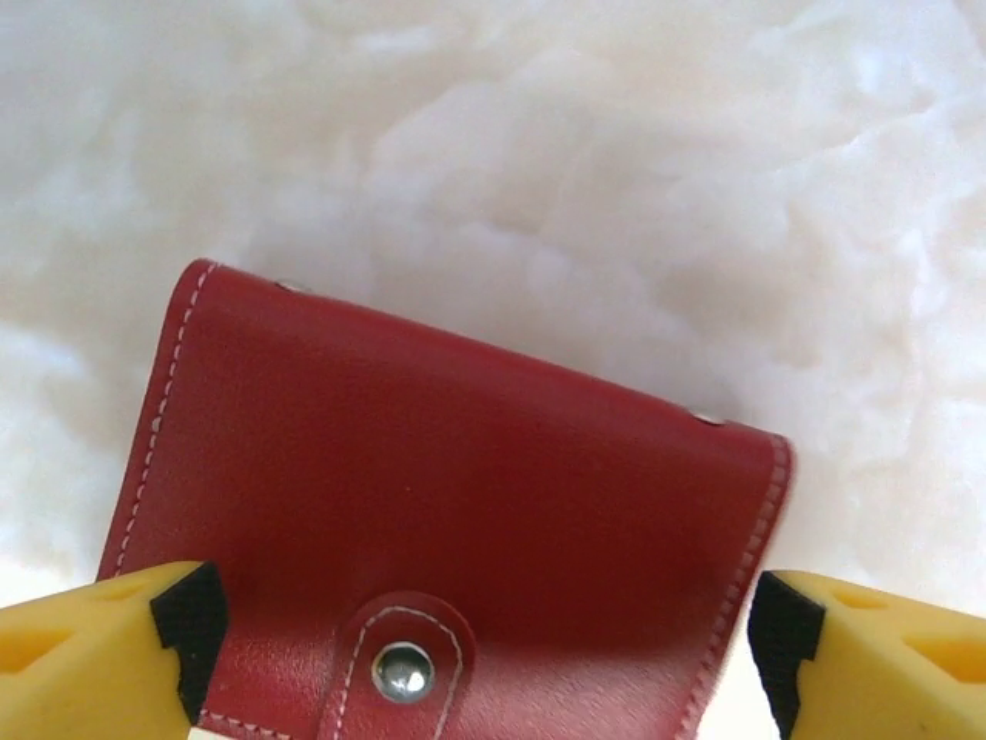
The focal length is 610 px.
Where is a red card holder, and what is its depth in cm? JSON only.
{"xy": [392, 481], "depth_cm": 9.3}
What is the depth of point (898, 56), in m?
0.111
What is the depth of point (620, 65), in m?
0.111
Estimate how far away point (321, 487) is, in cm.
9.3
